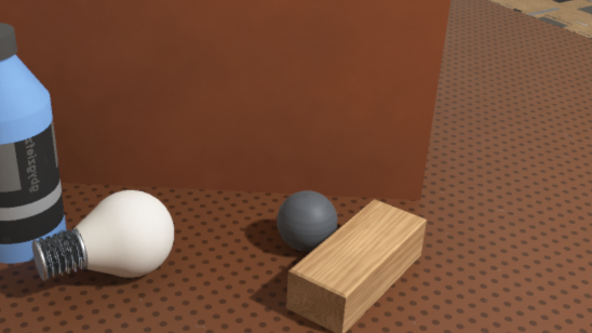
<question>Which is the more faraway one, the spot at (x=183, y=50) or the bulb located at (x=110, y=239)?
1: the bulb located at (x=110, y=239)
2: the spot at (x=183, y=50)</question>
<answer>2</answer>
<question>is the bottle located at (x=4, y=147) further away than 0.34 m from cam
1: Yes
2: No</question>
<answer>1</answer>
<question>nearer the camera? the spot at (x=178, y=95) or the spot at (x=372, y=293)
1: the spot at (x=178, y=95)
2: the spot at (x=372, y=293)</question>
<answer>2</answer>
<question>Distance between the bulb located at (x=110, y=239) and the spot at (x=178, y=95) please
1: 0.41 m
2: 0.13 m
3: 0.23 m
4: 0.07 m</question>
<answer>2</answer>
